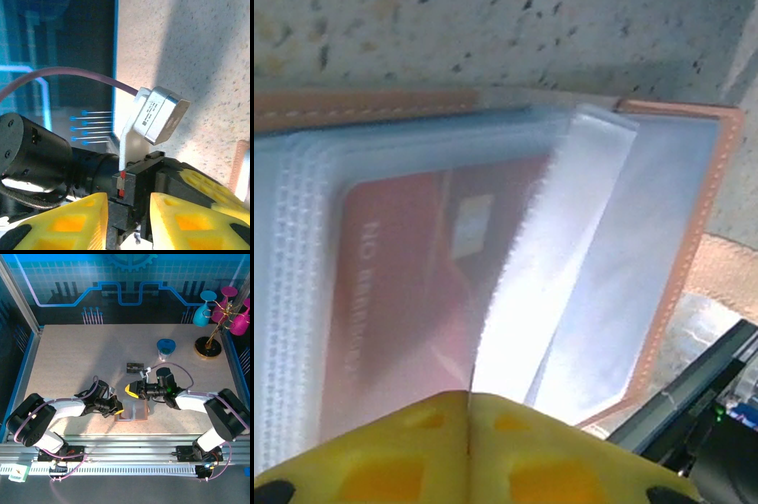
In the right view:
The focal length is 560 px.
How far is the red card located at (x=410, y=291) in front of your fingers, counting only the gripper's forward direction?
~0.4 inches
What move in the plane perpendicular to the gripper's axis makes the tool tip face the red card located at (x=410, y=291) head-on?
Left 0.4 inches / up 0.7 inches
